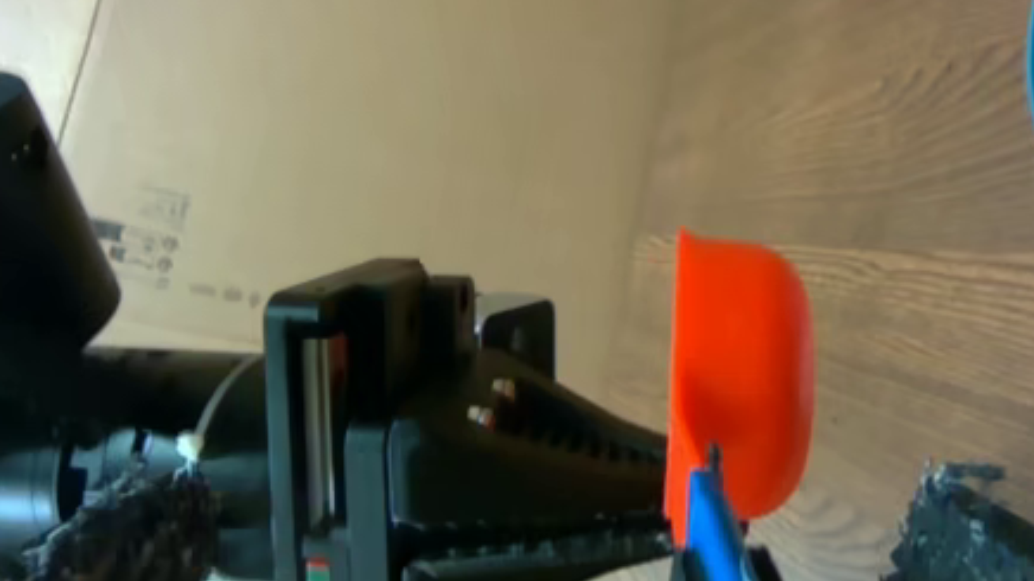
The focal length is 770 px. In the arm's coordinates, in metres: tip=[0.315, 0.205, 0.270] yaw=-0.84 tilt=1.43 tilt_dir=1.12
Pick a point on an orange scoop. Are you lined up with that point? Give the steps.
Orange scoop: pixel (743, 337)
Where the gripper would land if lowered vertically: right of the image
Gap right in the image ≈ -0.018 m
Gap up in the image ≈ 0.049 m
Image right, in the arm's axes = (cos(yaw), sin(yaw)) = (cos(-0.84), sin(-0.84)) = (0.667, -0.745)
Image up, in the arm's axes = (-sin(yaw), cos(yaw)) = (0.745, 0.667)
Move = gap right * image right + gap up * image up = -0.018 * (0.667, -0.745) + 0.049 * (0.745, 0.667) = (0.024, 0.046) m
Goal = tip + move = (0.315, 0.205) + (0.024, 0.046) = (0.339, 0.251) m
Distance to move = sqrt(0.024^2 + 0.046^2) = 0.052 m
Lined up (within 0.02 m)? 0.052 >= 0.02, so no
